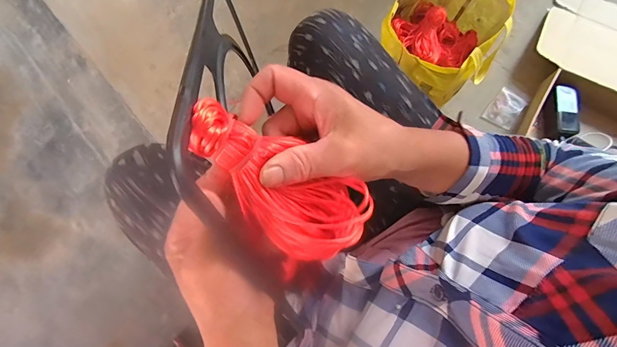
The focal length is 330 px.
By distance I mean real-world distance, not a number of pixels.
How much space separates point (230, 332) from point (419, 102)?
0.370 metres

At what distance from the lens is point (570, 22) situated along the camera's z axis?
904 mm

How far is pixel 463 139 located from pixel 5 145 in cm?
123.9

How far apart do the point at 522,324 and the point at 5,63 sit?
4.689 feet

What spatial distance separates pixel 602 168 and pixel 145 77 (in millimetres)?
995

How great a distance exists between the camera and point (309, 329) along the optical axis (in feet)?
1.248

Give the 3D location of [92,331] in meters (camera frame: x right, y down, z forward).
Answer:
(-0.571, 0.417, 0.859)

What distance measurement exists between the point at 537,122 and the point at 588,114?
0.115 meters

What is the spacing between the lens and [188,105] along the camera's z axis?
193 mm

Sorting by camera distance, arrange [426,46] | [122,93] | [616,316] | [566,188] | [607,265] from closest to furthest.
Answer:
1. [616,316]
2. [607,265]
3. [566,188]
4. [426,46]
5. [122,93]

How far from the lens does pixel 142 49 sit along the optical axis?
92.6 centimetres

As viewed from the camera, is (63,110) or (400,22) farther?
(63,110)

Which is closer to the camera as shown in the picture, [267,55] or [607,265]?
[607,265]

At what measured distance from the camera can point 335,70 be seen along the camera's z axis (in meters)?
0.459

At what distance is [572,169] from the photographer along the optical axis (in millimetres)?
304

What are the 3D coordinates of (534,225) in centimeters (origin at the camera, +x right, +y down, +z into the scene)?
(18.8, 4.3, 27.1)

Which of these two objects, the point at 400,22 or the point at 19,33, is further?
the point at 19,33

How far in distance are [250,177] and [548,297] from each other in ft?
0.707

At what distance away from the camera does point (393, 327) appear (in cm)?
28.7

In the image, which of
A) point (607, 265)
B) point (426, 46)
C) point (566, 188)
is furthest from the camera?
point (426, 46)

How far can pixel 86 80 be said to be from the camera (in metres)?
0.966

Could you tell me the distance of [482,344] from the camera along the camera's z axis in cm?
21.8

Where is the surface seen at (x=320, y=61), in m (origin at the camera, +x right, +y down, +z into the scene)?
(0.017, -0.159, 0.464)
